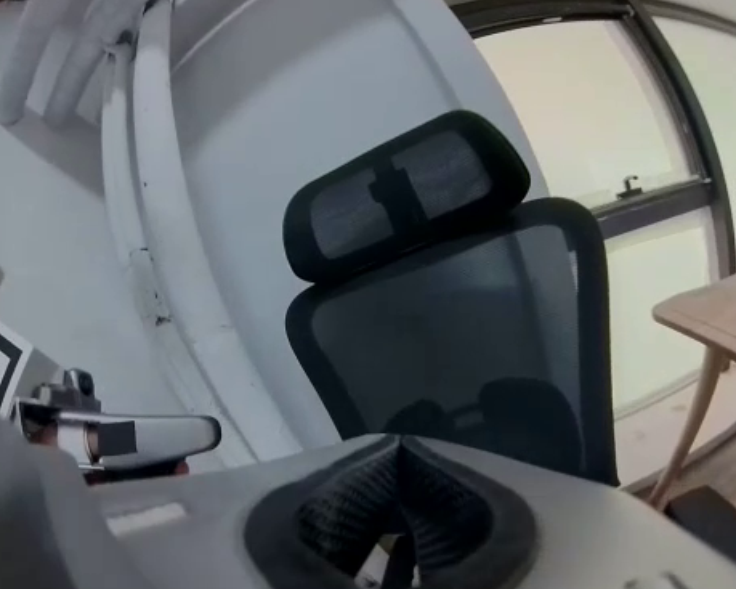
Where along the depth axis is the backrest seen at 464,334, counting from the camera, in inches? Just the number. 12.9
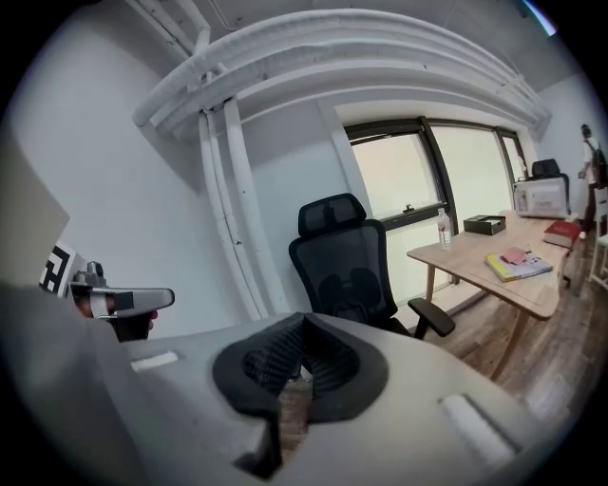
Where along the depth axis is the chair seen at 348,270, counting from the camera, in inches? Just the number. 28.7
